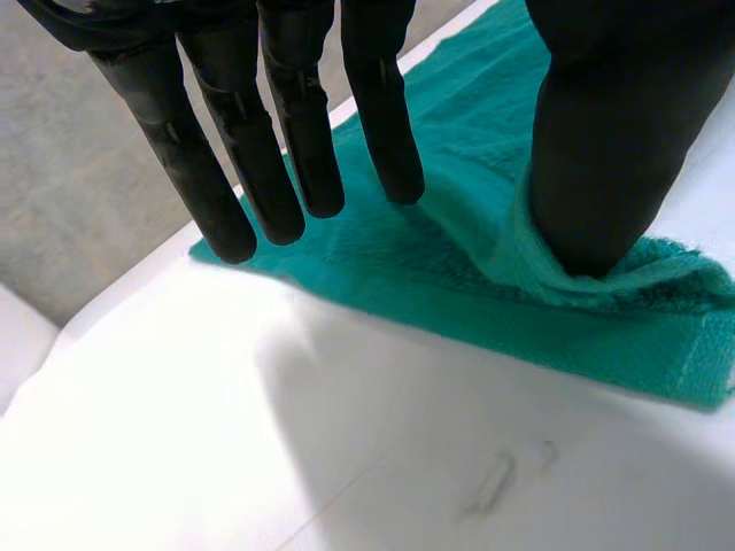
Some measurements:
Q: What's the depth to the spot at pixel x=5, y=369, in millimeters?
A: 451mm.
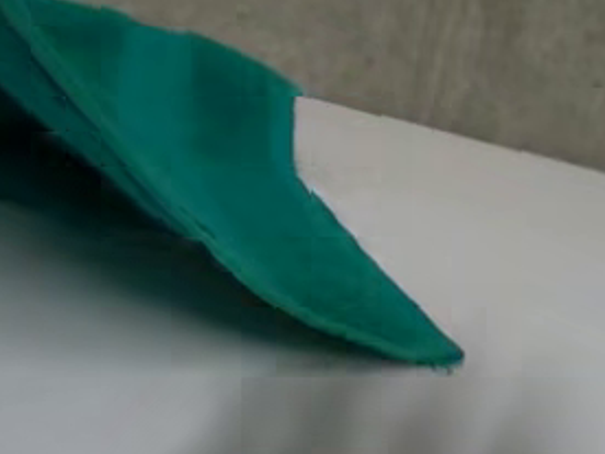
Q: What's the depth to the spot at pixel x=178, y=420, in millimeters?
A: 269mm.
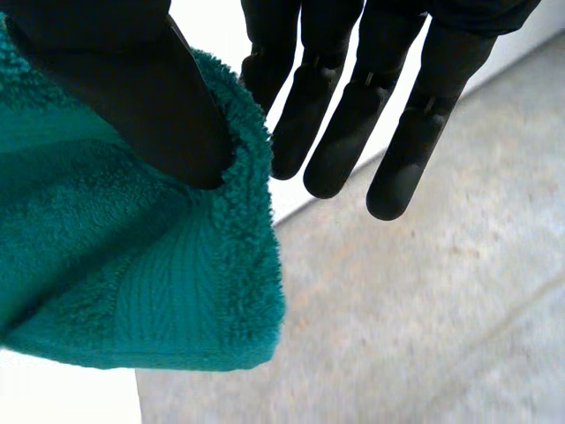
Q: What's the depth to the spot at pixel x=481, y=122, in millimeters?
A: 999mm.
